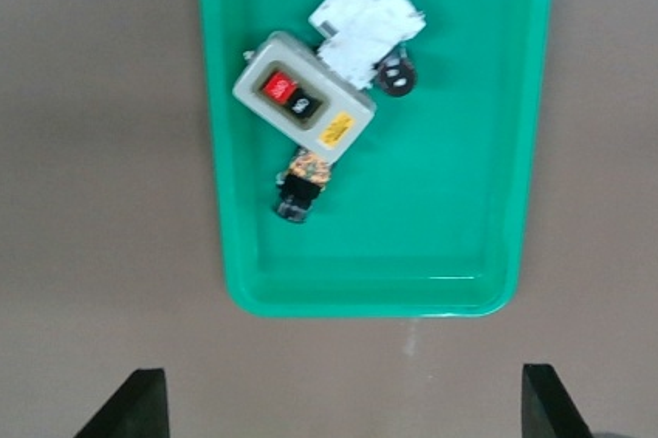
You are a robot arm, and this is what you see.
Along the approach vector, what's the offset from the TCP to the tray at <414, 229>, in centimeters? Leave out the unit.
38.9
Left/right offset of the tray at <414, 229> with respect to the end effector, in centimeters? Leave out the unit. Positive means right.
+3.6
